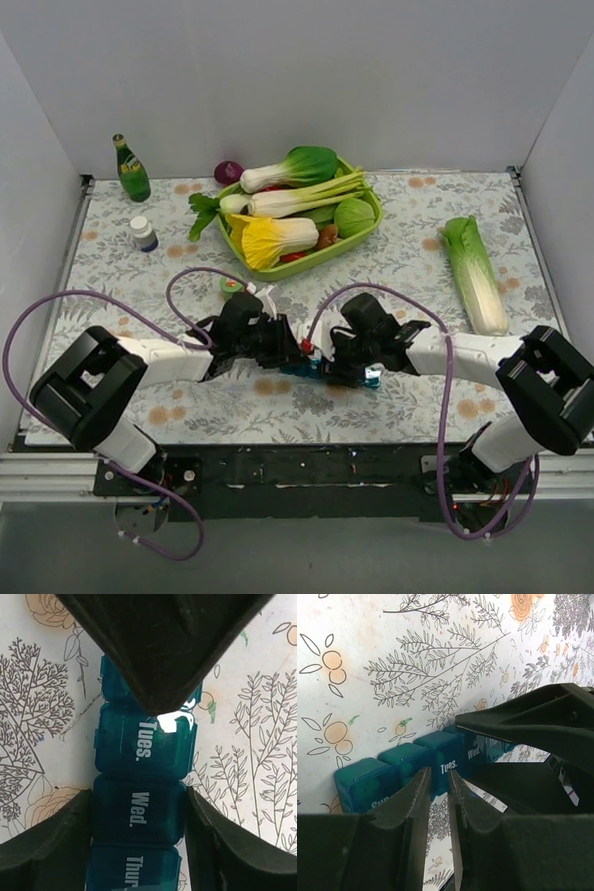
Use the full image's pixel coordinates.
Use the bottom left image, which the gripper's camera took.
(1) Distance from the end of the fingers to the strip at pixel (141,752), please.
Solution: 2.9 centimetres
